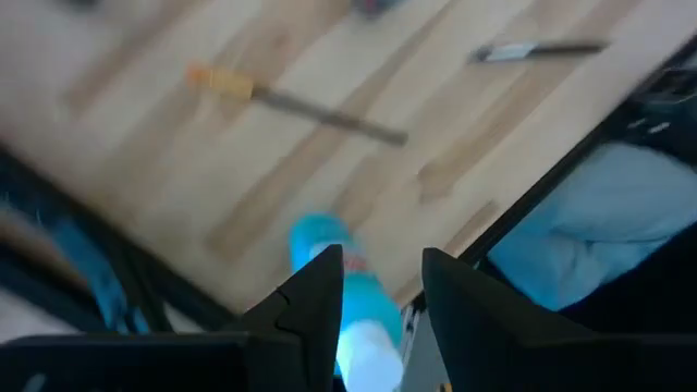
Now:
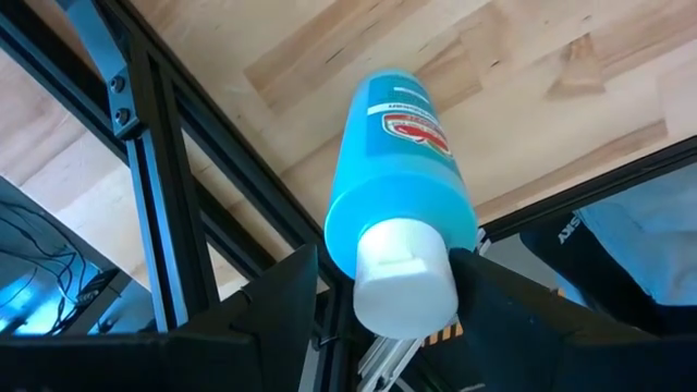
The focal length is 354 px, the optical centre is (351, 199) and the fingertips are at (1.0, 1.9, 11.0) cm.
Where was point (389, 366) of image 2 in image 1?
out of view
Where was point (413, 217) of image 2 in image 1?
[365, 317]
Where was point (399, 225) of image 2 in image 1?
[355, 326]
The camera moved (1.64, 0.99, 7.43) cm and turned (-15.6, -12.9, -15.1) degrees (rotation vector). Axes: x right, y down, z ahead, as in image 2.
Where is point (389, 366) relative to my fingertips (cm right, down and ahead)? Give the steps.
In image 1: out of view, so can't triangulate
Estimated depth ~ 23.8 cm
Right of the camera = (x - centre x) * depth / focal length = (389 - 351) * 23.8 / 354 = 2.6 cm
Down from the camera = (y - centre y) * depth / focal length = (366 - 199) * 23.8 / 354 = 11.2 cm
Offset = (right, down, depth) - fingertips = (2.6, 11.2, 23.8) - (1.0, 1.9, 11.0) = (1.6, 9.3, 12.8) cm
Would the fingertips close on that exact spot? no
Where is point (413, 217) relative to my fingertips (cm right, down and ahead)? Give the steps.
In image 1: (365, 317)
Lens distortion: small, but there's too little parallax to triangulate reliably
Estimated depth ~ 10.4 cm
Right of the camera = (x - centre x) * depth / focal length = (413 - 351) * 10.4 / 354 = 1.8 cm
Down from the camera = (y - centre y) * depth / focal length = (217 - 199) * 10.4 / 354 = 0.5 cm
Offset = (right, down, depth) - fingertips = (1.8, 0.5, 10.4) - (1.0, 1.9, 11.0) = (0.8, -1.4, -0.6) cm
Would the fingertips close on that exact spot? maybe
